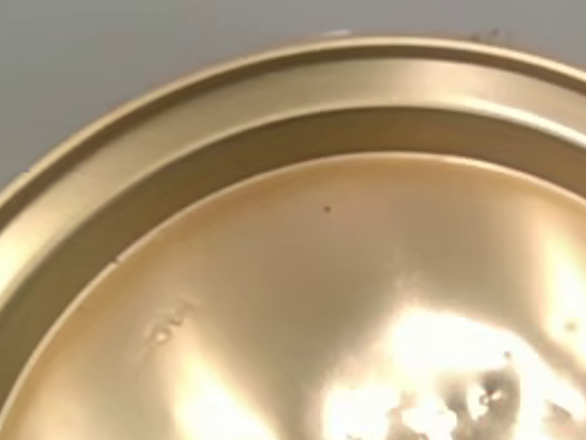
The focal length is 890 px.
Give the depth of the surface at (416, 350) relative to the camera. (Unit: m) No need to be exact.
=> 0.15 m
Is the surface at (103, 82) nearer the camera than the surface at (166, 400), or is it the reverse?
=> the surface at (166, 400)
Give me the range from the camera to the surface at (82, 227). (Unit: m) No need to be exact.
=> 0.16 m
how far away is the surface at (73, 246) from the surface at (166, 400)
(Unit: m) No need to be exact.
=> 0.03 m
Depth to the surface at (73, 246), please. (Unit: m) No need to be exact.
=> 0.16 m
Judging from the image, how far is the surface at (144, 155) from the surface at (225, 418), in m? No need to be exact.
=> 0.05 m
